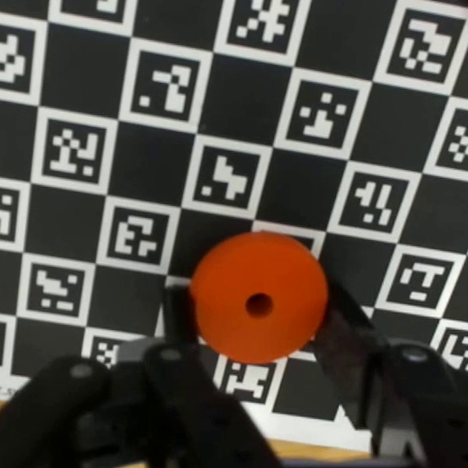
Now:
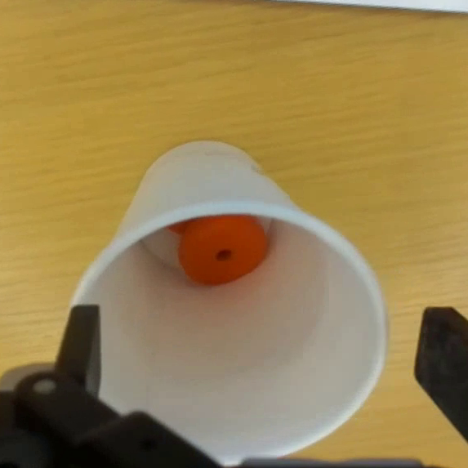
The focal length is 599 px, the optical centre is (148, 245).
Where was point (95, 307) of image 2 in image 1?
on the gripper
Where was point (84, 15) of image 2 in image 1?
out of view
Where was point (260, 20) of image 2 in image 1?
out of view
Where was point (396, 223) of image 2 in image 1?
out of view
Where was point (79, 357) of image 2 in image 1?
on the gripper
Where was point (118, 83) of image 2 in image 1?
out of view
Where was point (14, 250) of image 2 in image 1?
out of view
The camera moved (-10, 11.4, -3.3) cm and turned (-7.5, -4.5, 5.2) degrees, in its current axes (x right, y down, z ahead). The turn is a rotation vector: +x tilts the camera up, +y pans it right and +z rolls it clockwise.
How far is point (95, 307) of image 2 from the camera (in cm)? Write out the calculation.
Same point in image 1: it moves with the camera, so can't triangulate
Depth by eye ≈ 14.9 cm
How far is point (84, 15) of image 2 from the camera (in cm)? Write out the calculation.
Same point in image 1: out of view, so can't triangulate
Depth by eye ≈ 23.1 cm
